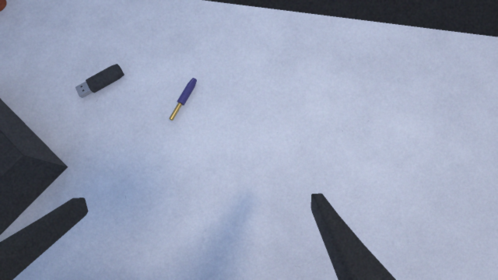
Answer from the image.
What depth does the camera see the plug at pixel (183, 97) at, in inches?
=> 8.7
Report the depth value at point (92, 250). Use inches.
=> 7.5
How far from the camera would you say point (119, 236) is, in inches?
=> 7.6
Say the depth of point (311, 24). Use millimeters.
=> 245
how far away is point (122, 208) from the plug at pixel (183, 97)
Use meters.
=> 0.107
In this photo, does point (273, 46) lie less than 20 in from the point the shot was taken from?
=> Yes
